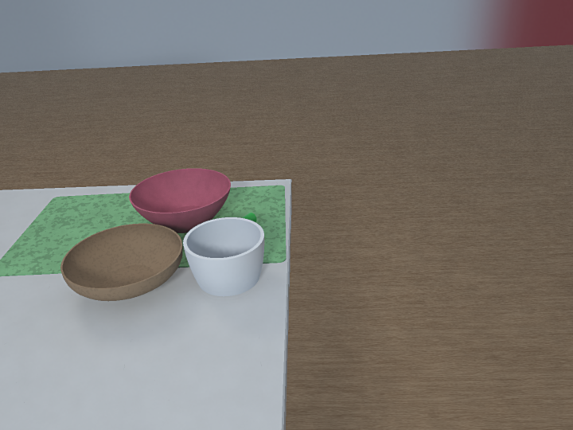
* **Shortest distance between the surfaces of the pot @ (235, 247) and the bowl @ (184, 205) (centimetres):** 4.9
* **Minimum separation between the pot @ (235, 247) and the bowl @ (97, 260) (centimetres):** 0.8
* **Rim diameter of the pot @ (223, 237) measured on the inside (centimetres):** 9.7
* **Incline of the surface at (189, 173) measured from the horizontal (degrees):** 70
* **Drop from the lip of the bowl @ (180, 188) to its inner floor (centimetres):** 5.4
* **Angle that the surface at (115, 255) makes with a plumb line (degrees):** 60
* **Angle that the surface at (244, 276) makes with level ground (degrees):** 79
